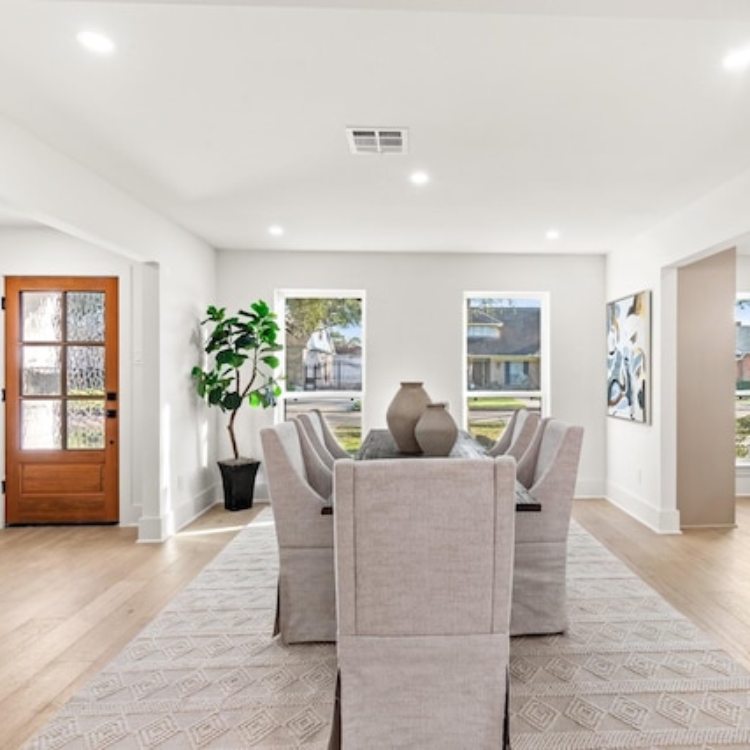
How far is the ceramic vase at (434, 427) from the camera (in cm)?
309.0
